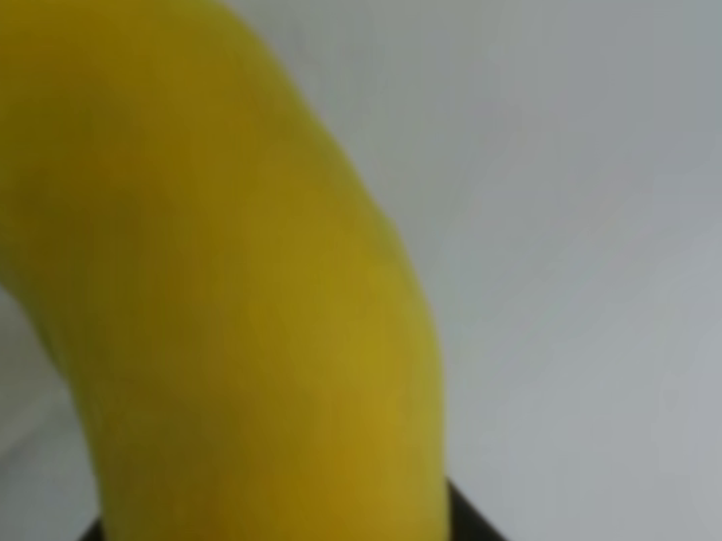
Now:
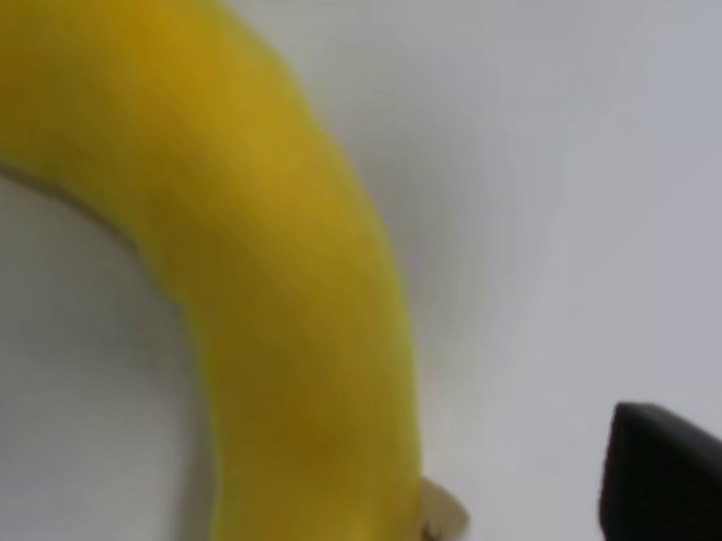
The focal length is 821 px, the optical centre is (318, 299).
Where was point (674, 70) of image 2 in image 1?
out of view
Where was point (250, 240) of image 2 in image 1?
out of view
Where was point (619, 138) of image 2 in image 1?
out of view
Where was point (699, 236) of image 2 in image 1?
out of view
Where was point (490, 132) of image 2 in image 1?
out of view
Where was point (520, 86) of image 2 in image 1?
out of view
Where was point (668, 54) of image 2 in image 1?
out of view
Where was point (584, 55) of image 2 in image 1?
out of view
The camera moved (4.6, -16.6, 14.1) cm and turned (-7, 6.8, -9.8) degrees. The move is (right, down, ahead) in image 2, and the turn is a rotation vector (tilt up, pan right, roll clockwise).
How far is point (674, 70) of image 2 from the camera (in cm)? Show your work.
Same point in image 1: out of view, so can't triangulate
Depth ≈ 20.5 cm
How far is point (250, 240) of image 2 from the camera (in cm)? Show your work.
Same point in image 1: out of view, so can't triangulate
Depth ≈ 17.6 cm
